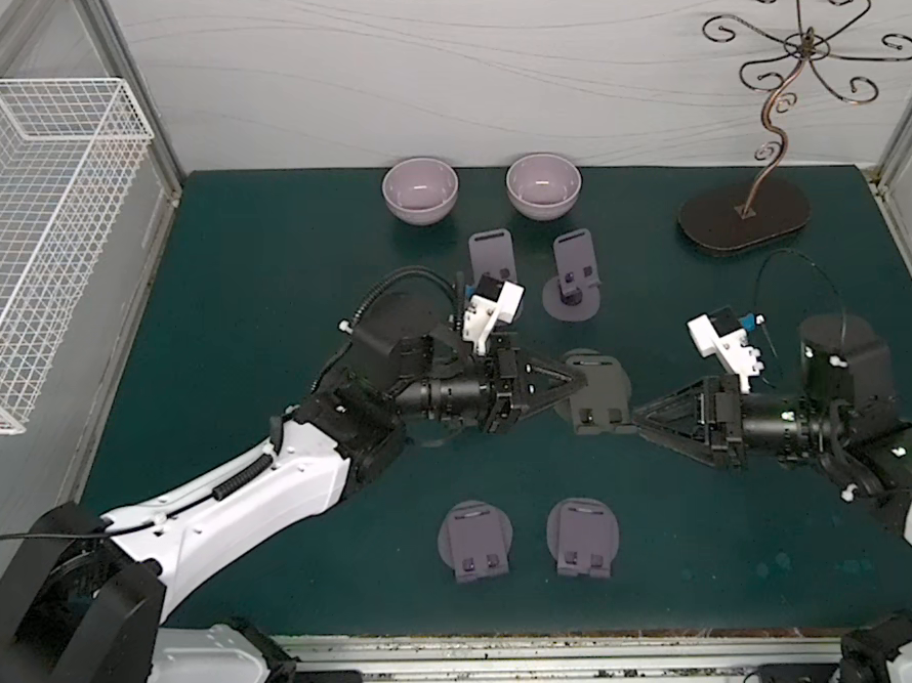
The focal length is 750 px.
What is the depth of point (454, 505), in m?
0.891
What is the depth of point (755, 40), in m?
0.969
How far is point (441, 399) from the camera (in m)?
0.676
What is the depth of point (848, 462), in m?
0.601
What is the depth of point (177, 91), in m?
1.142
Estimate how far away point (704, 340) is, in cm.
73.6
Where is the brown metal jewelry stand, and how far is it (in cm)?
(743, 216), 117.2 cm
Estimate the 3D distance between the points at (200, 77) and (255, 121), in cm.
10.6
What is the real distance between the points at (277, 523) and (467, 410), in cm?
19.6
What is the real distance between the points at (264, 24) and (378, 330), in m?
0.615
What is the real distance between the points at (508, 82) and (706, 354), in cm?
57.7
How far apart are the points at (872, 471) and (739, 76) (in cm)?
49.5
